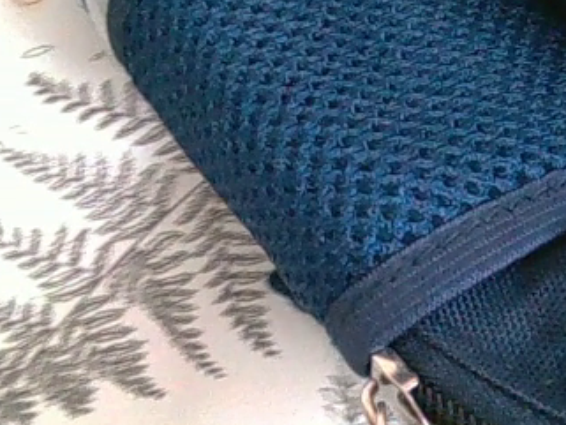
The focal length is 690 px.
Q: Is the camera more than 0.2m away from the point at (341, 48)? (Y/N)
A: N
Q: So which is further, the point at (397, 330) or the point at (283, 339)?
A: the point at (283, 339)
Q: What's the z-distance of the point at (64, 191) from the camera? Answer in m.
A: 0.165m
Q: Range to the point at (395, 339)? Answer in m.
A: 0.092m
